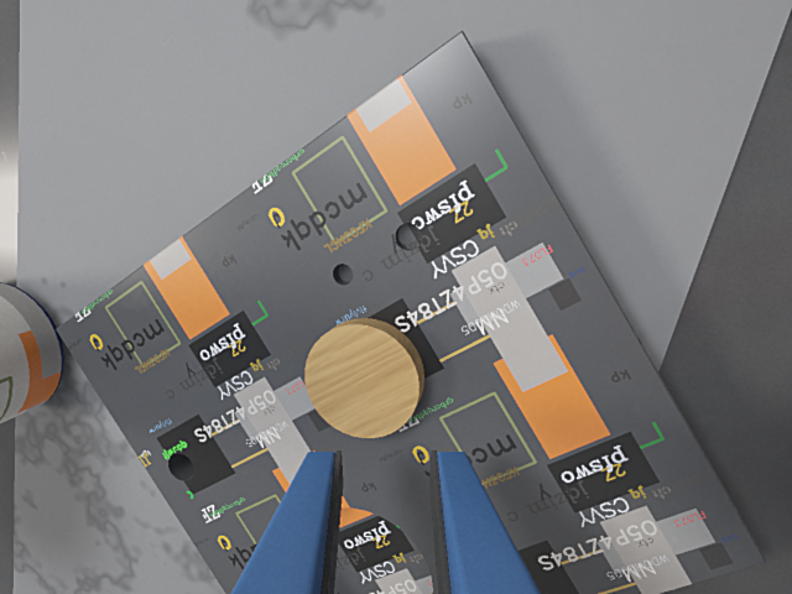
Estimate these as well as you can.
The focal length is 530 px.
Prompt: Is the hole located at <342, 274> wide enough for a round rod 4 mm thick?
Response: Yes.

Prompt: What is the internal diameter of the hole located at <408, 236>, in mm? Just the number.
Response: 8

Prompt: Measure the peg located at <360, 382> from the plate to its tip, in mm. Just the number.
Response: 7

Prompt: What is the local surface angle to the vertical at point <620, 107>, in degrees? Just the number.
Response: 90

